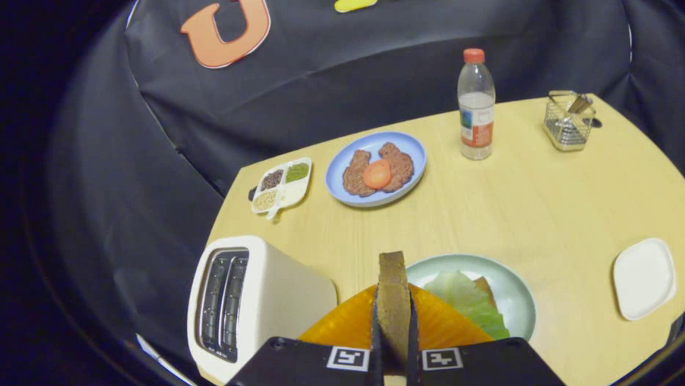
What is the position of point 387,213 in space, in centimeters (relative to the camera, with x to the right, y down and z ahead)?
(7.6, 4.0, 39.8)

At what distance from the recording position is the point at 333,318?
0.100m

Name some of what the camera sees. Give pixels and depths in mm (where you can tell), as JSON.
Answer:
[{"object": "white toaster", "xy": [253, 296], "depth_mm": 184}, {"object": "pale green plate", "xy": [518, 290], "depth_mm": 201}, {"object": "small spice tray", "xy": [281, 188], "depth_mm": 536}, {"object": "water bottle", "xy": [477, 108]}, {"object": "wire basket", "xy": [569, 120]}, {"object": "blue plate", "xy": [363, 197]}]

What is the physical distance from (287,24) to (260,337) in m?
0.730

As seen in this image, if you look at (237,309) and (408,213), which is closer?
(237,309)

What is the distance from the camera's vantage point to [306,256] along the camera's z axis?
39.8 centimetres

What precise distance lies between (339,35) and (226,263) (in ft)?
2.067

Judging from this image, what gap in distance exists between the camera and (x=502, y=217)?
11.69 inches

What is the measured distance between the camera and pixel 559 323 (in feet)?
0.483

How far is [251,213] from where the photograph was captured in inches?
21.66

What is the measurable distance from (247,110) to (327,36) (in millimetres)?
352

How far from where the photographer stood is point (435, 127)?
516mm

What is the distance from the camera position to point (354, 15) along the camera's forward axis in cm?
44.6

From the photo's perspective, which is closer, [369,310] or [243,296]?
[369,310]

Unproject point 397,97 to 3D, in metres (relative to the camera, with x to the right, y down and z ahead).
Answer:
(0.148, -0.320, 0.628)

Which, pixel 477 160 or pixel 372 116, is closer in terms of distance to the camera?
pixel 477 160

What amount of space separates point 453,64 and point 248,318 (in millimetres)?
746

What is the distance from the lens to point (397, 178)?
0.421m
